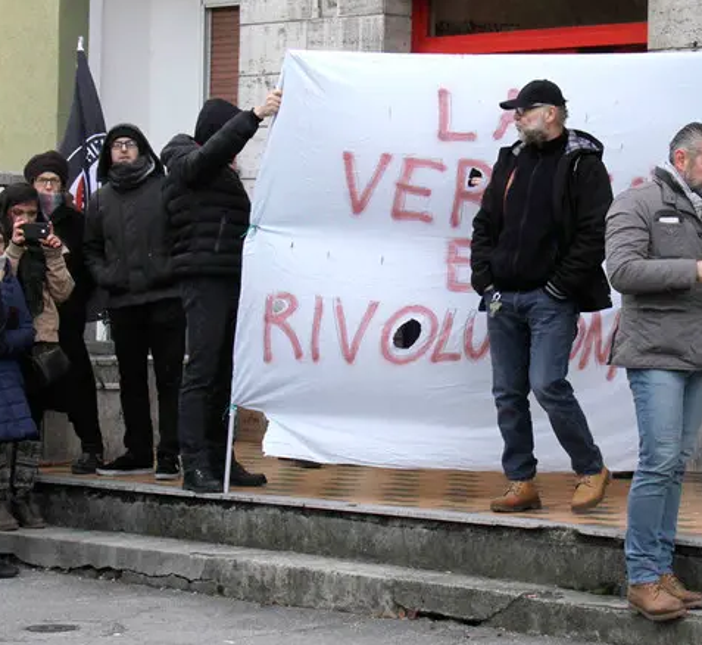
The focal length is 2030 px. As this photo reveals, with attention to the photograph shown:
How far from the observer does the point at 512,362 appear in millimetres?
9246

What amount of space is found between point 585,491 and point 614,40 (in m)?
3.93

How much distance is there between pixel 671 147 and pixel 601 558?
5.81 ft

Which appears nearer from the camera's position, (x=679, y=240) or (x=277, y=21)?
(x=679, y=240)

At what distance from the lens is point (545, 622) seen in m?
8.48

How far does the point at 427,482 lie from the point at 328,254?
5.12 feet

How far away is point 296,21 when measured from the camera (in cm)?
1336

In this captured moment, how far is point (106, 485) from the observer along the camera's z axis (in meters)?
10.6

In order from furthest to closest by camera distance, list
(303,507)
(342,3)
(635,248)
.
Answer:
(342,3) → (303,507) → (635,248)

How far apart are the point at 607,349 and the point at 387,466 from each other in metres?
1.19

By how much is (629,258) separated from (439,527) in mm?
1853

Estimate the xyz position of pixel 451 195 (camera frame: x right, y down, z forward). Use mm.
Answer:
(480, -611, 9744)

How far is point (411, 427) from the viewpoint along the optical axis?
9734 mm

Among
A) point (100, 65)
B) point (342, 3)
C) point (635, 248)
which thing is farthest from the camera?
point (100, 65)

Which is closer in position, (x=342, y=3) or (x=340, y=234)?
(x=340, y=234)

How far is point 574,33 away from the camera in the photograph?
12.5m

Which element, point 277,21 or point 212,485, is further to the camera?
point 277,21

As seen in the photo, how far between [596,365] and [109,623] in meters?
2.61

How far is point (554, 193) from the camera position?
9027mm

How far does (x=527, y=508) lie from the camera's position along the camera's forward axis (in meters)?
9.35

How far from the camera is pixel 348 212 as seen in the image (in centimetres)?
975

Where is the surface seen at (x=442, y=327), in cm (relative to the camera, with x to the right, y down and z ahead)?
(44, 2, 972)

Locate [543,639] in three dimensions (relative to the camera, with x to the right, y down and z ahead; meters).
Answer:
(0.80, 1.31, 8.42)
